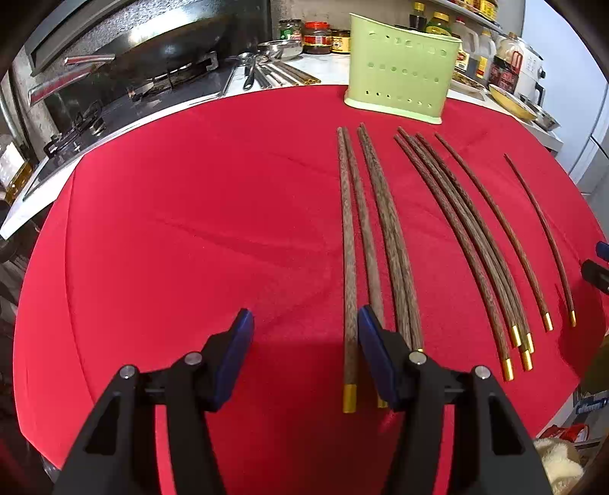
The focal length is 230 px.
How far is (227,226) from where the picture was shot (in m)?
0.161

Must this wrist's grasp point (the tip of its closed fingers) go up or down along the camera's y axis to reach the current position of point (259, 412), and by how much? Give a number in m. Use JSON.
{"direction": "down", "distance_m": 0.046}

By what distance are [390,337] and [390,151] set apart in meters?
0.188

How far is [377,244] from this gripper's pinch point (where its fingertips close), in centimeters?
6.8

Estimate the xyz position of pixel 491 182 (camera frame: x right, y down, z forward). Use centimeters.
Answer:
(20.7, -8.1, 18.7)

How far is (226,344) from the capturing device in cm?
8.4

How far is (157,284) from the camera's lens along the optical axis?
139 millimetres

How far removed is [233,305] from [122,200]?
0.596 feet

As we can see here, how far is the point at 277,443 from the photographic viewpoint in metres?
0.092

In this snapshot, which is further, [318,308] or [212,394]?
[318,308]

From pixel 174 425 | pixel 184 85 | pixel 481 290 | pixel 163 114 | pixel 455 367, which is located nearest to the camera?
pixel 174 425

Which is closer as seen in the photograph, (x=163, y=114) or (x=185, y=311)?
(x=185, y=311)

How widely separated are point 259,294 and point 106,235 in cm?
17.0

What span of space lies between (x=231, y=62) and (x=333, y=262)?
662 mm

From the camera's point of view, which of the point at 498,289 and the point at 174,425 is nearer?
the point at 174,425

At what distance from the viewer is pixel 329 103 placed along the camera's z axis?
0.265 meters

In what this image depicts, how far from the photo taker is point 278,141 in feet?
0.704

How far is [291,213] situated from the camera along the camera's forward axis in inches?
6.50

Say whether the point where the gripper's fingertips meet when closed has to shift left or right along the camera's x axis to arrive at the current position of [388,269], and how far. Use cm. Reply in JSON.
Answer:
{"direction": "right", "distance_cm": 5.3}

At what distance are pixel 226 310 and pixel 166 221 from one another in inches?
3.87

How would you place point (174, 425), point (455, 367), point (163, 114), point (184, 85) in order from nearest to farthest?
point (174, 425) < point (455, 367) < point (163, 114) < point (184, 85)

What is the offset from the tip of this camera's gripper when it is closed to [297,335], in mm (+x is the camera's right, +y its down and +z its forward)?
(-3, 8, -8)

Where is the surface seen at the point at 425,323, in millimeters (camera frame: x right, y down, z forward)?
(72, 39, 121)

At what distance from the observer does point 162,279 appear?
141 millimetres

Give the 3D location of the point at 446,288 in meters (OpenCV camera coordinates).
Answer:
(0.093, 0.020, 0.131)

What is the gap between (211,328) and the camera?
0.125 meters

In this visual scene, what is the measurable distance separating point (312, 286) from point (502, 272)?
0.468 feet
